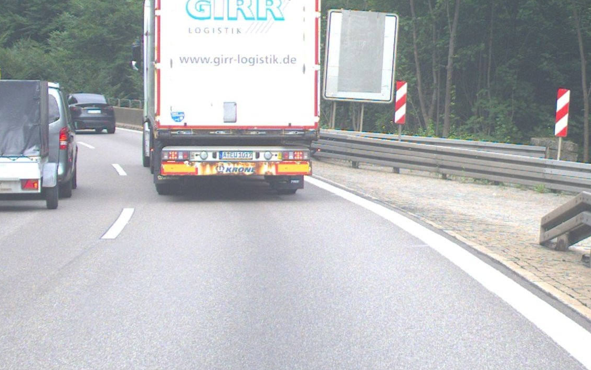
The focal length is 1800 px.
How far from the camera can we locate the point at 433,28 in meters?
55.2

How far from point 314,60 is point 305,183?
124 inches

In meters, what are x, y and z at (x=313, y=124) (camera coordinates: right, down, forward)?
(0.27, -0.90, 27.19)

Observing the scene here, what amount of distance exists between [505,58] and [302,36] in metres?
39.8

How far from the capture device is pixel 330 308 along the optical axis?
1364 cm

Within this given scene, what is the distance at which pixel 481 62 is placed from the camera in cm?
5886

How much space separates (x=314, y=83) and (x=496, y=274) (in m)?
11.3

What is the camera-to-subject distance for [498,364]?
35.2 ft

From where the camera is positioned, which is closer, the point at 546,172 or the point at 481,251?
the point at 481,251

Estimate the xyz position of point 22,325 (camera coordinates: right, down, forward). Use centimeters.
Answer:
(-189, 96, 1259)

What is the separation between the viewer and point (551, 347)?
11465 mm

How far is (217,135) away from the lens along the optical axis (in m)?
27.2

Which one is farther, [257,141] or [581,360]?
[257,141]

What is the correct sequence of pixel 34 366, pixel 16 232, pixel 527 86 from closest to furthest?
pixel 34 366 < pixel 16 232 < pixel 527 86

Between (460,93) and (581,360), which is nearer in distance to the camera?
(581,360)

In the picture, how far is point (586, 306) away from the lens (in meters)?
13.5

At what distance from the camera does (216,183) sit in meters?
27.2

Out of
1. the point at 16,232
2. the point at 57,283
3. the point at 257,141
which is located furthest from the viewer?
the point at 257,141

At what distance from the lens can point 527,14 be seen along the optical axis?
215 ft

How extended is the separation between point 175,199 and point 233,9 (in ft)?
10.5

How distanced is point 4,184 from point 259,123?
434cm

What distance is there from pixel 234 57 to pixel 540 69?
40011 millimetres

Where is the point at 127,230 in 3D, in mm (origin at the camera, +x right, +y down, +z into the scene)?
(-1997, 535, 21537)
